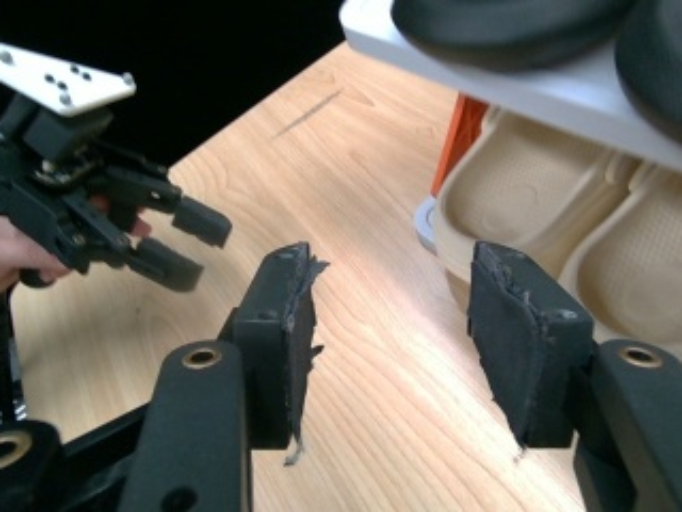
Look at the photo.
Q1. Need to know the nearer one: the beige slippers at [531, 193] or the spot at pixel [226, 397].
A1. the spot at pixel [226, 397]

Q2. Calculate the distance from the beige slippers at [531, 193] to the white shelf at [587, 97]. (Unit: millimeters) A rough figure will do.
A2. roughly 148 mm

Q3. What's the z-distance of the white shelf at [587, 97] from the camera? (Unit: millimeters) A rough figure will do.
A3. roughly 138 mm

Q4. Which lies at the greater depth: the spot at pixel [11, 310] or the spot at pixel [525, 376]?
A4. the spot at pixel [11, 310]

Q5. The spot at pixel [359, 203] — depth? (Unit: millimeters) A rough figure will do.
A5. roughly 383 mm

Q6. distance from camera to the spot at pixel [440, 393]? (Unit: millimeters) A rough figure will do.
A6. roughly 273 mm

Q7. Of the spot at pixel [531, 389] and the spot at pixel [84, 246], which has the smaller depth?
A7. the spot at pixel [531, 389]

